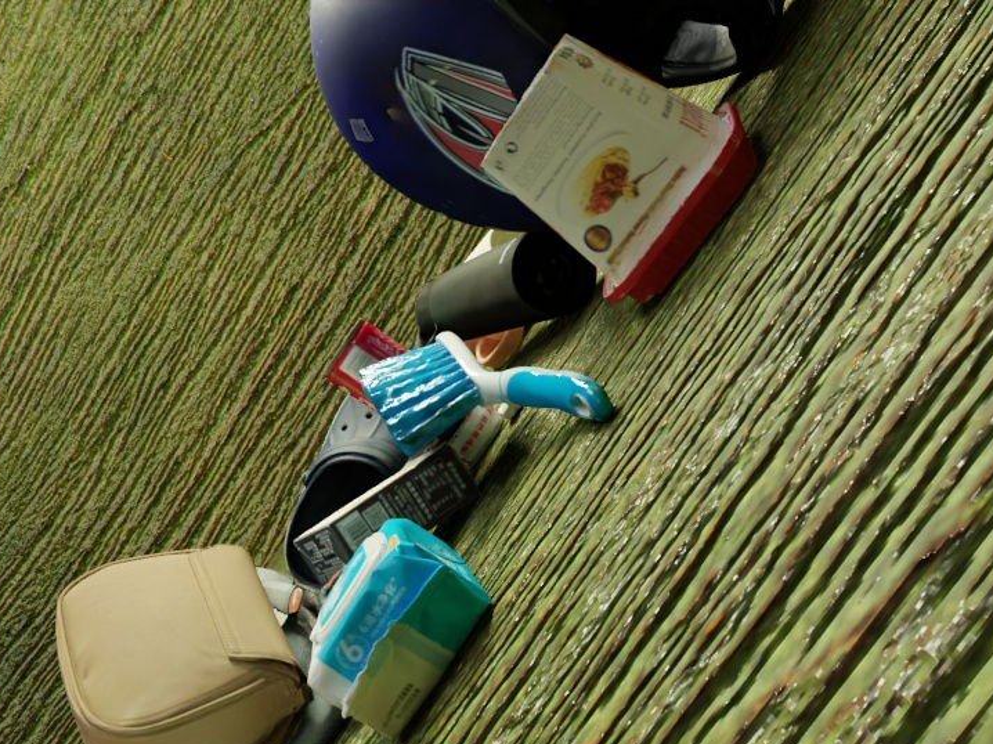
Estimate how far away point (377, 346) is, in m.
0.931
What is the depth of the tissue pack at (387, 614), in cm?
66.9
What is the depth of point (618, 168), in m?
0.661
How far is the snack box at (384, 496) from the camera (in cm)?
88.6
